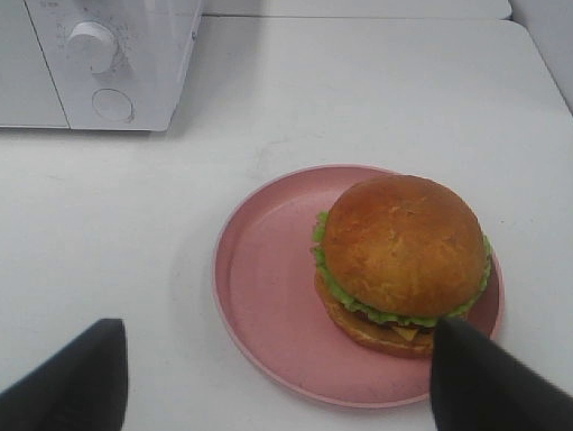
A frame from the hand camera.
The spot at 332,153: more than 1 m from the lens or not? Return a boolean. false
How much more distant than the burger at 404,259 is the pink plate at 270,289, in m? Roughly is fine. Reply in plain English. Roughly 0.09 m farther from the camera.
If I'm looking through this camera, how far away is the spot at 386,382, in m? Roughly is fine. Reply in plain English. It's 0.37 m away.
